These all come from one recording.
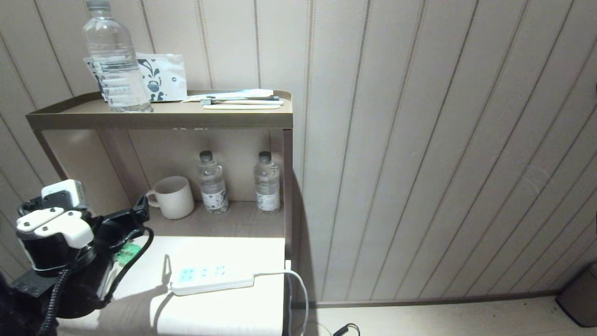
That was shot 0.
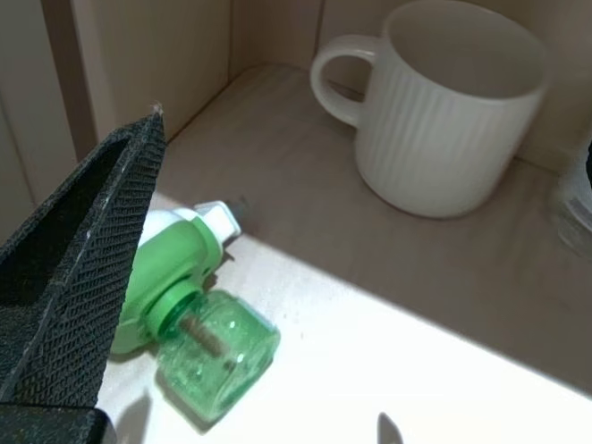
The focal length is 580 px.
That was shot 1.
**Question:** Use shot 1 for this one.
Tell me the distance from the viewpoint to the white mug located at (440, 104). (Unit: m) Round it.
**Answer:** 0.28 metres

